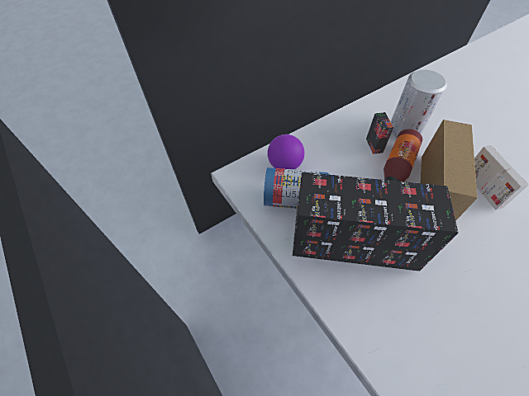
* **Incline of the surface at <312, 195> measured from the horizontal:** 0°
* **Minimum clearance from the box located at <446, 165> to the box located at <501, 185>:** 1.2 in
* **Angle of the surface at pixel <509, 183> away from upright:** 0°
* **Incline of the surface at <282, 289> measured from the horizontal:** 0°
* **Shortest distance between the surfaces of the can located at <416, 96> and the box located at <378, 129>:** 1.3 in
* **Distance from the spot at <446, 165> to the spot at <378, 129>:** 5.8 in
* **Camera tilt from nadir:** 35°
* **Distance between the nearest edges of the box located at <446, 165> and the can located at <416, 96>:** 1.6 in
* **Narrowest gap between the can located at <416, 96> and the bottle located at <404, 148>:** 0.5 in
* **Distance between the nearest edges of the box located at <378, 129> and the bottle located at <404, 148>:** 0.5 in
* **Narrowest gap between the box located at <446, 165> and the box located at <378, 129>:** 2.9 in
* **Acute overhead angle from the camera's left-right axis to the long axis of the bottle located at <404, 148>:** 61°
